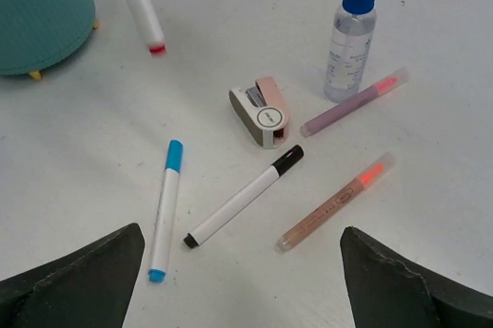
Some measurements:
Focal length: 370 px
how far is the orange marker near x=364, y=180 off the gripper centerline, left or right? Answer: right by 3.6 inches
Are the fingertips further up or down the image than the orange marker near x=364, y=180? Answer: down
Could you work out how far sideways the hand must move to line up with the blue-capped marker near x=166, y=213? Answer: left by 2.6 inches
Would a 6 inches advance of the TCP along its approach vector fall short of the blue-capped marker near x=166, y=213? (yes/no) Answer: no
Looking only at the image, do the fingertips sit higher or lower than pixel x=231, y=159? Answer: lower
